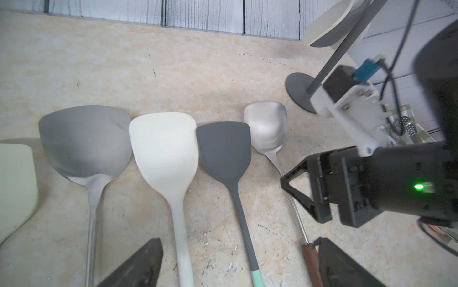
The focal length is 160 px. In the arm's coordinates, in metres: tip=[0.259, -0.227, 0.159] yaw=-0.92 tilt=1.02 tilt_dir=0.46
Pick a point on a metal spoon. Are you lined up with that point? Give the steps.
Metal spoon: pixel (83, 134)
Spot straight below the gripper: (204, 247)
Offset right in the picture ≈ -0.170 m
Offset up in the picture ≈ 0.120 m
Picture right, in the arm's axes = (cos(yaw), sin(yaw)) = (cos(-0.92), sin(-0.92)) = (0.606, -0.796)
Picture up, in the arm's axes = (-sin(yaw), cos(yaw)) = (0.796, 0.606)
Move = offset right × picture right + offset up × picture up = -0.170 × (0.606, -0.796) + 0.120 × (0.796, 0.606) = (-0.007, 0.208) m
Goal = tip + move = (0.259, -0.227) + (-0.007, 0.208) = (0.252, -0.019) m
Length of the move = √((-0.007)² + 0.208²) = 0.208 m
Lined up (within 0.02 m)? 0.208 ≥ 0.02, so no
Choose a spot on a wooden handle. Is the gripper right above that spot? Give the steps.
Wooden handle: pixel (310, 254)
Spot straight below the gripper: (204, 247)
Offset right in the picture ≈ 0.157 m
Offset up in the picture ≈ -0.009 m
Picture right, in the arm's axes = (cos(yaw), sin(yaw)) = (cos(-0.92), sin(-0.92)) = (0.606, -0.796)
Picture up, in the arm's axes = (-sin(yaw), cos(yaw)) = (0.796, 0.606)
Move = offset right × picture right + offset up × picture up = 0.157 × (0.606, -0.796) + (-0.009) × (0.796, 0.606) = (0.088, -0.130) m
Goal = tip + move = (0.259, -0.227) + (0.088, -0.130) = (0.347, -0.357) m
Length of the move = √(0.088² + (-0.130)²) = 0.157 m
Lined up (within 0.02 m)? 0.157 ≥ 0.02, so no
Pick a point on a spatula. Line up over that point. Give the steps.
Spatula: pixel (163, 133)
Spot straight below the gripper: (204, 247)
Offset right in the picture ≈ -0.074 m
Offset up in the picture ≈ 0.131 m
Picture right, in the arm's axes = (cos(yaw), sin(yaw)) = (cos(-0.92), sin(-0.92)) = (0.606, -0.796)
Picture up, in the arm's axes = (-sin(yaw), cos(yaw)) = (0.796, 0.606)
Move = offset right × picture right + offset up × picture up = -0.074 × (0.606, -0.796) + 0.131 × (0.796, 0.606) = (0.059, 0.138) m
Goal = tip + move = (0.259, -0.227) + (0.059, 0.138) = (0.318, -0.089) m
Length of the move = √(0.059² + 0.138²) = 0.150 m
Lined up before the move (within 0.02 m)? 0.150 ≥ 0.02, so no
